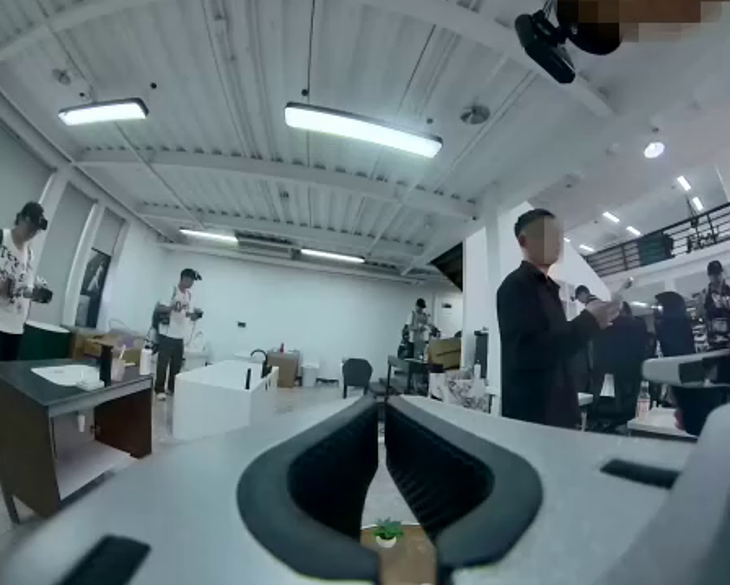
Which of these two is further from the camera: the surface at (165, 281), the surface at (157, 173)? surface at (165, 281)
the depth at the surface at (398, 290) in metres? Roughly is fine. 5.4
Please determine how far apart the surface at (246, 323) and the surface at (163, 320) are. Answer in metres. Roughly is fine. 2.2
How far is the surface at (246, 323) from me, looking through this camera in metres? Roughly is fine. 4.7
